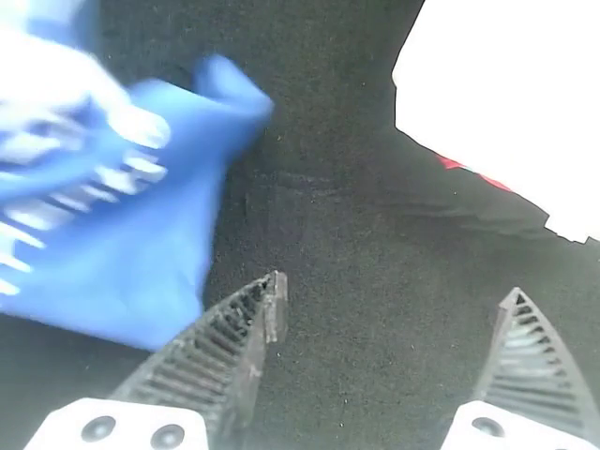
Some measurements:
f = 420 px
Quick check: how far is the folded white shirt seen at x=506, y=94 from the spot at pixel x=446, y=413?
193 mm
What is the depth value of the folded white shirt seen at x=506, y=94?
204 mm
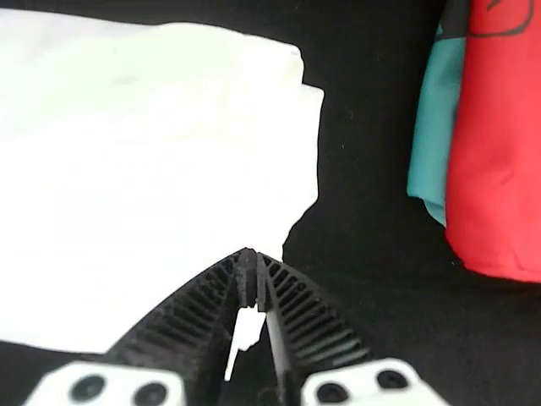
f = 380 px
Quick check: how far is the spot at pixel x=254, y=150 from the folded teal shirt seen at x=427, y=144?
83 mm
What is the depth value of the folded teal shirt seen at x=427, y=144?
181 mm
